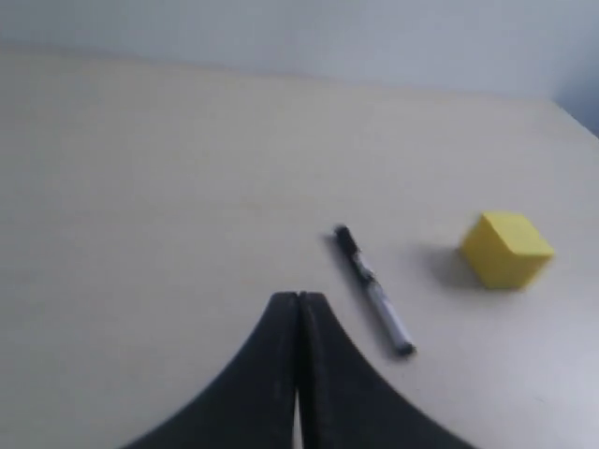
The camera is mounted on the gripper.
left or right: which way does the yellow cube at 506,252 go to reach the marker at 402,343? Left.
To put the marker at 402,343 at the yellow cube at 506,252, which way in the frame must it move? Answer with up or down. Up.
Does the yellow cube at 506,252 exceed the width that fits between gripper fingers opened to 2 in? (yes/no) Yes.
